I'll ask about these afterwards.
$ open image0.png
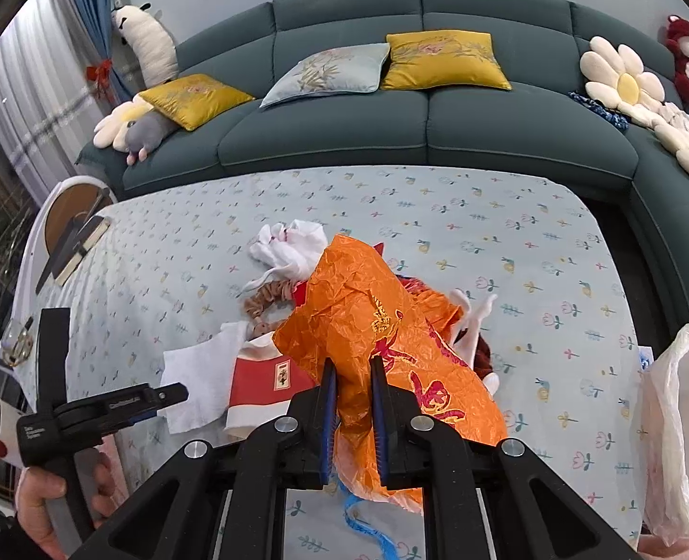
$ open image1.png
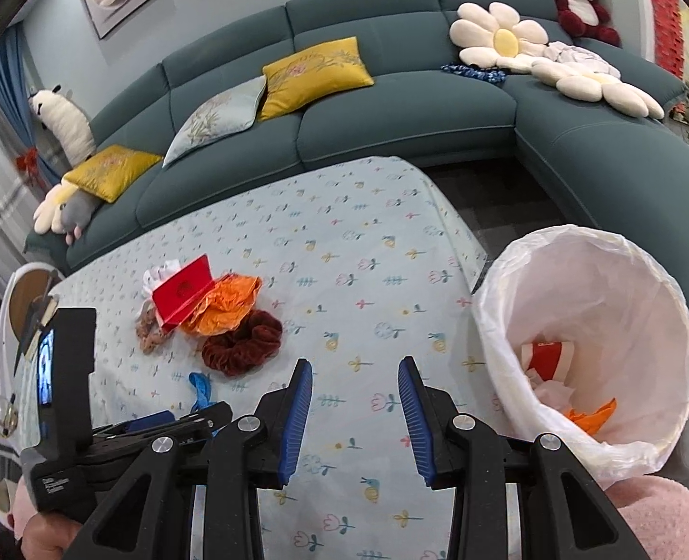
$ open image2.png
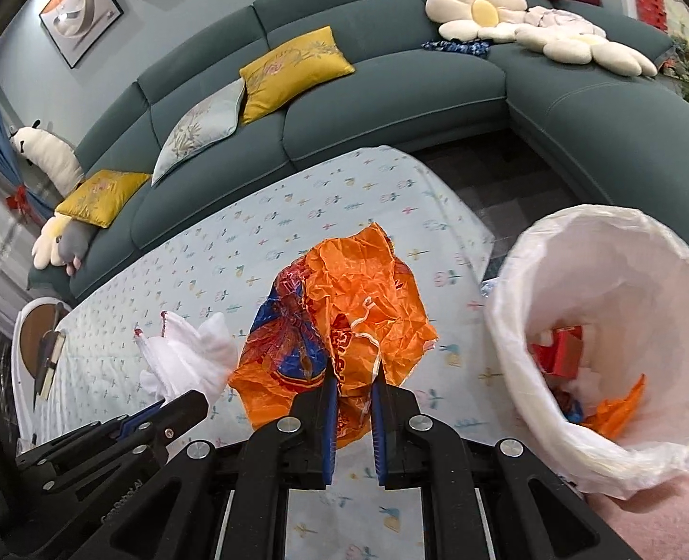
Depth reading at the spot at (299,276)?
5.0 in.
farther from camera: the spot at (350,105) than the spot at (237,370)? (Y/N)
Y.
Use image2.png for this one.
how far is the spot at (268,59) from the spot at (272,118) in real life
13.6 in.
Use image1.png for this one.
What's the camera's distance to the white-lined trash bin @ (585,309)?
11.4 in.
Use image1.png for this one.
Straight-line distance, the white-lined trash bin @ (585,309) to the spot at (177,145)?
50.8 in.
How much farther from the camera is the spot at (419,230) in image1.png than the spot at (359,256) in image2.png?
7.8 in.
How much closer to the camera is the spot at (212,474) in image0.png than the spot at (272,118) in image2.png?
31.3 in.
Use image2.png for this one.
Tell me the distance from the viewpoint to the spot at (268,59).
35.2 in.
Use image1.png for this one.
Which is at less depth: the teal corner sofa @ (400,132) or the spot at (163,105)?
The teal corner sofa @ (400,132).
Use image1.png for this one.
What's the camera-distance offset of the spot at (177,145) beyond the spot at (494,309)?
28.6 in.
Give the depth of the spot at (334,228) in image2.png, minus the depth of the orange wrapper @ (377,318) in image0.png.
8.9 in.
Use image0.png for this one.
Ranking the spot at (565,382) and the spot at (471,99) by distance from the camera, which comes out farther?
The spot at (471,99).
